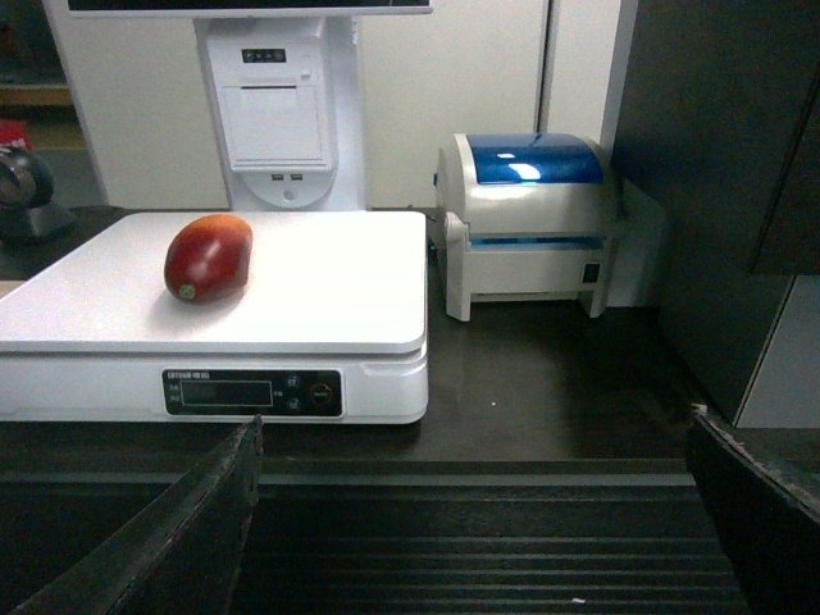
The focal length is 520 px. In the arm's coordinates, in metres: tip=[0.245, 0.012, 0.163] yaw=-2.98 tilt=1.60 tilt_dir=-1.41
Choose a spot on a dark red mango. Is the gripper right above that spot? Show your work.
Dark red mango: pixel (208, 256)
Going straight down, the gripper lands: below the picture
Error right in the picture: about -0.172 m
Error up in the picture: about 0.277 m
Picture right, in the arm's axes = (cos(yaw), sin(yaw)) = (cos(-2.98), sin(-2.98)) = (-0.987, -0.161)
Picture up, in the arm's axes = (-sin(yaw), cos(yaw)) = (0.161, -0.987)
Move = error right * picture right + error up * picture up = -0.172 * (-0.987, -0.161) + 0.277 * (0.161, -0.987) = (0.214, -0.246) m
New position = tip + move = (0.245, 0.012) + (0.214, -0.246) = (0.459, -0.234) m
Distance to move = sqrt(0.214^2 + (-0.246)^2) = 0.326 m
Lined up (within 0.02 m)? 0.326 >= 0.02, so no
